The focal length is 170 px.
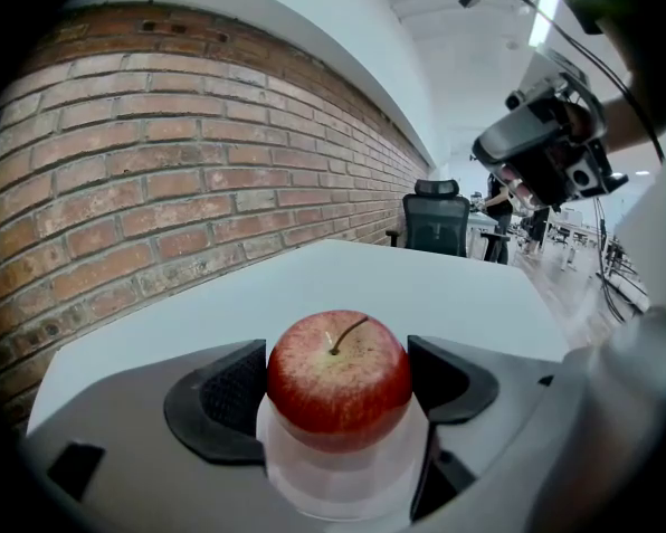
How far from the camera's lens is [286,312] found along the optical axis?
236mm

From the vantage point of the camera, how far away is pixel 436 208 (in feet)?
3.609

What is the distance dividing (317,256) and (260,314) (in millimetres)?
239

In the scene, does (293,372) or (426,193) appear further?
(426,193)

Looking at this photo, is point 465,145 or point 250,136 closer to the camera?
point 250,136

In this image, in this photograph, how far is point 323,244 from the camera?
54.3 centimetres

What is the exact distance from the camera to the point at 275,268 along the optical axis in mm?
383

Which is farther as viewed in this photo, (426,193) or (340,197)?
(426,193)

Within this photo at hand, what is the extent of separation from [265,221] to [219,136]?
0.755ft

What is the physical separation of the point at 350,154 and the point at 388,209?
1.754 feet

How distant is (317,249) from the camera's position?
497mm

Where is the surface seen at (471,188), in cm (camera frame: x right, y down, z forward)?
(289.8, -165.5, 273.6)

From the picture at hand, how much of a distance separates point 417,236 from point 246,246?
1.122 m

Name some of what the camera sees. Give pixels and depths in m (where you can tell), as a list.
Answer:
- brick wall [151, 170]
- apple [339, 371]: 0.072 m
- plate [342, 483]

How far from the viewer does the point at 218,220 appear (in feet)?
1.064

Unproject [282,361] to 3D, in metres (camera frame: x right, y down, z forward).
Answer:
(-0.026, 0.049, 0.079)

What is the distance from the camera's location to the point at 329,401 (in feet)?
0.207

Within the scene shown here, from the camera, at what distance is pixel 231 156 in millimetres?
311
